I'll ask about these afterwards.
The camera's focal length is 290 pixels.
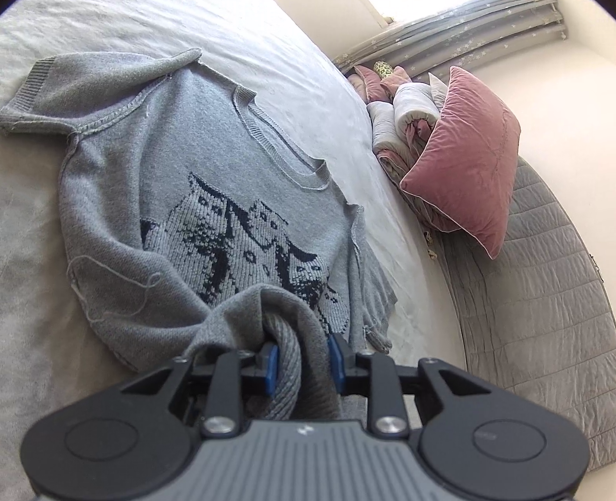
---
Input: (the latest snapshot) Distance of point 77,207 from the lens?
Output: Estimated at 12.3 cm.
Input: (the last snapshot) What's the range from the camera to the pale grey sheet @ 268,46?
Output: Roughly 54.3 cm.
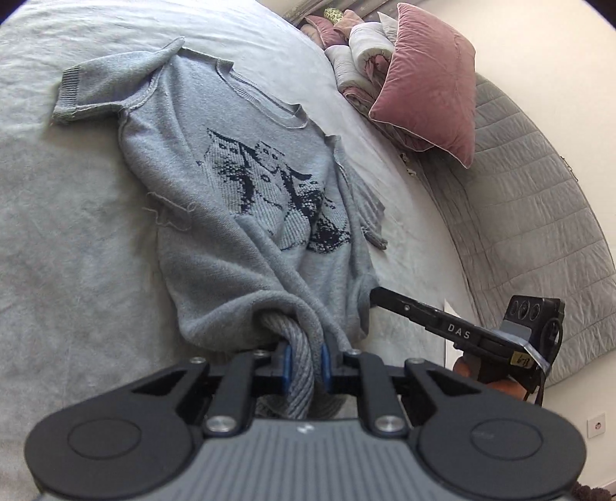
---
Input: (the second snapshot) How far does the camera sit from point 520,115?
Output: That's 89.2 cm.
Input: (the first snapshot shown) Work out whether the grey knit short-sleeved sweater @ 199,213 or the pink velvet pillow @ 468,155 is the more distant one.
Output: The pink velvet pillow is more distant.
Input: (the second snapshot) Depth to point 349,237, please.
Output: Roughly 36.6 cm.
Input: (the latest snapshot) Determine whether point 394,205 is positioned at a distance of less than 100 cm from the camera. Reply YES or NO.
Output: YES
